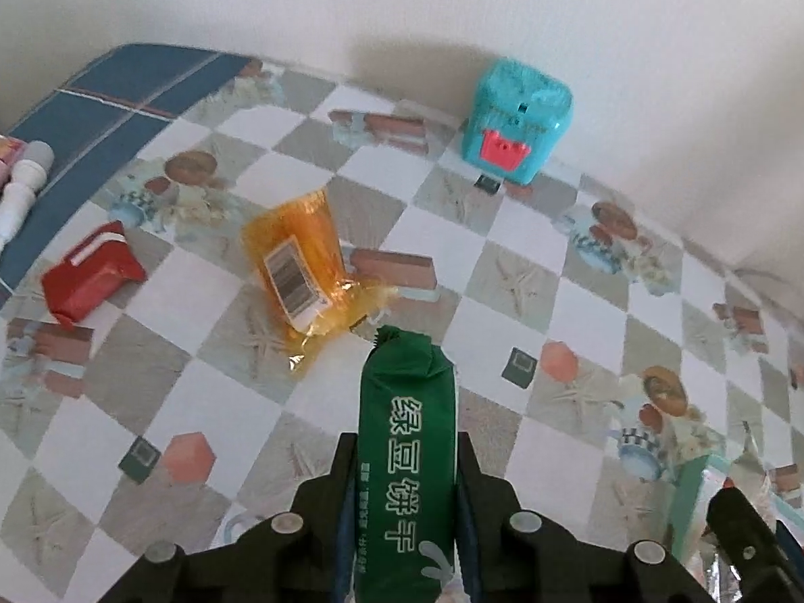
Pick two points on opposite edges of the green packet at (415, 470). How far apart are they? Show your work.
True size ~ 2.3 cm
Edge pixels: (358, 469), (455, 472)
Apparent size = sqrt((455 - 358)**2 + (472 - 469)**2) = 97 px
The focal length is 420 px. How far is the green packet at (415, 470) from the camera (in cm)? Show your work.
Depth = focal length * true size / apparent size = 420 * 2.3 / 97 = 10.0 cm
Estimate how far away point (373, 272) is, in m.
0.278
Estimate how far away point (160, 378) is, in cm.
22.0
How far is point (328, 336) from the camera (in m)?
0.252
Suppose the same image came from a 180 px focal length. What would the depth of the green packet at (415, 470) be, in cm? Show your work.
Depth = focal length * true size / apparent size = 180 * 2.3 / 97 = 4.3 cm
